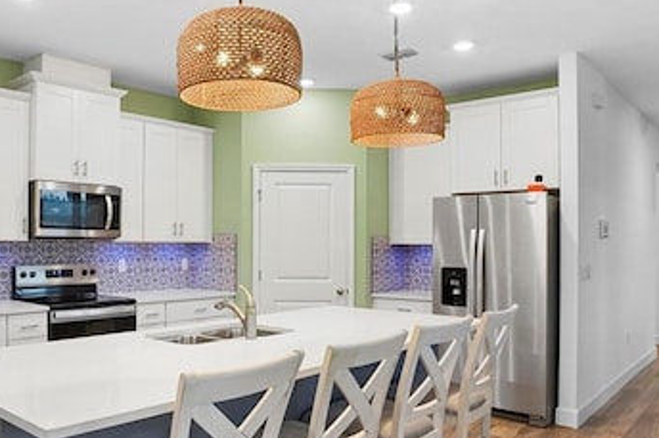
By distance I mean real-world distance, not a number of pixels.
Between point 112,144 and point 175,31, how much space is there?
1115 millimetres

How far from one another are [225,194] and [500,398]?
2823 millimetres

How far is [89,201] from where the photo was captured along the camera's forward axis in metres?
4.48

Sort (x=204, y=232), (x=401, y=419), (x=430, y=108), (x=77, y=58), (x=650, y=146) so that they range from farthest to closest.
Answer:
(x=650, y=146)
(x=204, y=232)
(x=77, y=58)
(x=430, y=108)
(x=401, y=419)

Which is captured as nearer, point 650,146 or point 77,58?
point 77,58

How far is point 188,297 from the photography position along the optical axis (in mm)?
4974

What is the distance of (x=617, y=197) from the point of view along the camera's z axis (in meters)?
5.87

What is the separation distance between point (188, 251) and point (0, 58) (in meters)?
2.34

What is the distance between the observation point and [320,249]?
5568 mm

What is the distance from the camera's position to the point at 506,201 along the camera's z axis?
4858 millimetres

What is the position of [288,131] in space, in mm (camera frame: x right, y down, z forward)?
(-387, -777, 5600)

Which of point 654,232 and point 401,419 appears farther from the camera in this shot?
point 654,232

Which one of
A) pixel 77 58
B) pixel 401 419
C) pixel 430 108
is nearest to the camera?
pixel 401 419

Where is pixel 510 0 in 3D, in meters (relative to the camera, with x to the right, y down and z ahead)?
(0.99, -1.23, 3.85)

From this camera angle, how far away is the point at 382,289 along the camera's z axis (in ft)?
18.9

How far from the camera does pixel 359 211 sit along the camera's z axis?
18.5 ft

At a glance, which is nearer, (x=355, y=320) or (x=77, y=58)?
(x=355, y=320)

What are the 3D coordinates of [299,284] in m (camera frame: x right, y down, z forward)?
(-0.28, 0.58, 5.53)

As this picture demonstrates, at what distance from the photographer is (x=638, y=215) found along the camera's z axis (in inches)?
262

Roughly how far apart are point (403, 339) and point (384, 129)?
1.20 meters

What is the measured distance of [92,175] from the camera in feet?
14.9

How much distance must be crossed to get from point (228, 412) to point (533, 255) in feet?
10.2

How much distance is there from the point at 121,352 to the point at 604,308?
14.3 feet
